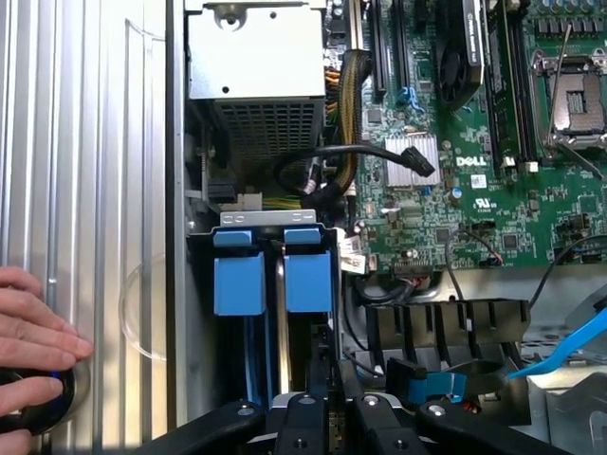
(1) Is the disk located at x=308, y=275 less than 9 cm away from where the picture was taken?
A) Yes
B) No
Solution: B)
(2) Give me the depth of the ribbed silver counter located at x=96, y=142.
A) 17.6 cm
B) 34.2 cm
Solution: B)
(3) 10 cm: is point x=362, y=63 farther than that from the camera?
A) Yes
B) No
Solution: A)
